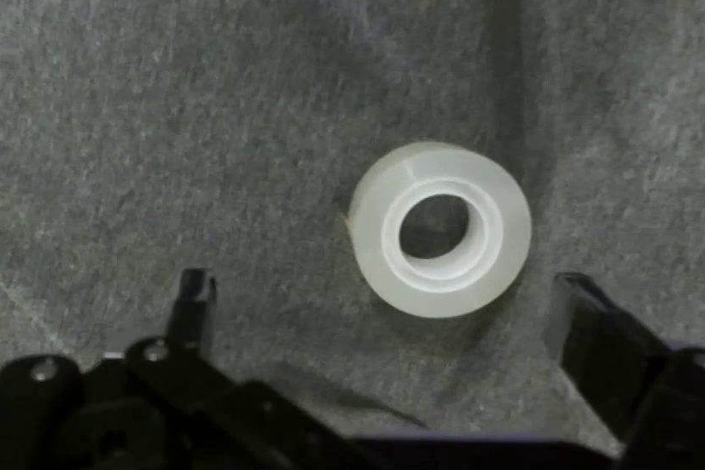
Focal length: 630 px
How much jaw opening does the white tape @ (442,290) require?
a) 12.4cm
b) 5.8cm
b
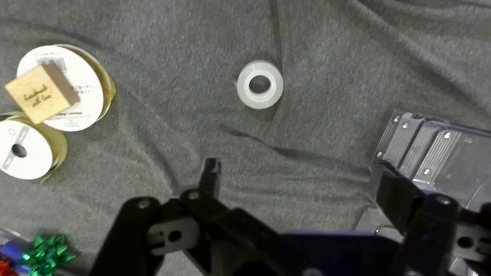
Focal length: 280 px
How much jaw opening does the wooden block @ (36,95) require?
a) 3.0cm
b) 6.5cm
b
